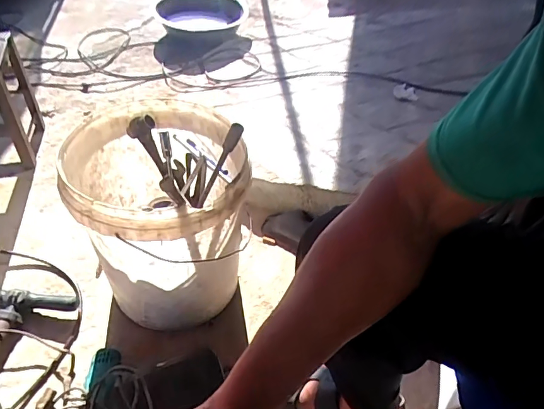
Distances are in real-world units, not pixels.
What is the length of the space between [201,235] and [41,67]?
131.6cm

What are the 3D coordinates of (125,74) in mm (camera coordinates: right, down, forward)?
(-523, -464, 1579)

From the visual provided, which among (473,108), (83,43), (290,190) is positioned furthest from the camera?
(83,43)

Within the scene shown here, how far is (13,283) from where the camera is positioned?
96.4 cm

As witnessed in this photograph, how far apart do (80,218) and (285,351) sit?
1.447ft

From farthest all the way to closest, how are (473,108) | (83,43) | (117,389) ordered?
(83,43), (117,389), (473,108)

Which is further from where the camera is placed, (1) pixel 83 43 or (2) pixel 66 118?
(1) pixel 83 43

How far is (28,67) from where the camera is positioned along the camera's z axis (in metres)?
1.607

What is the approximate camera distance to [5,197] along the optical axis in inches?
45.07

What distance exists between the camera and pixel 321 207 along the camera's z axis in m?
1.056

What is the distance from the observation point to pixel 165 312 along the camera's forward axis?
32.07 inches

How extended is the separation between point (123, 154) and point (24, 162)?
1.537 feet

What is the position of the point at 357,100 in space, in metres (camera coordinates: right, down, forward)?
(0.248, -0.300, 1.278)

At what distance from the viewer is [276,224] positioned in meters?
1.041

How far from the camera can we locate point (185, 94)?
4.742 ft

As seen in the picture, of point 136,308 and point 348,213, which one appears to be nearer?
point 348,213

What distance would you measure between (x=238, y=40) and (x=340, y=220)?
1408 mm

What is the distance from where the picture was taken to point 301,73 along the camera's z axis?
5.033 feet

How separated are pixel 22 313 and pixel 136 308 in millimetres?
239

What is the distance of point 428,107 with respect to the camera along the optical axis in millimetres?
1233

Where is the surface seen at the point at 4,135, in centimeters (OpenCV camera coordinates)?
(-68.4, -17.6, 112.7)

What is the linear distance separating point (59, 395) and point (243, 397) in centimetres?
56.8

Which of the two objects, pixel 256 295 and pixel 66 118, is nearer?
pixel 256 295
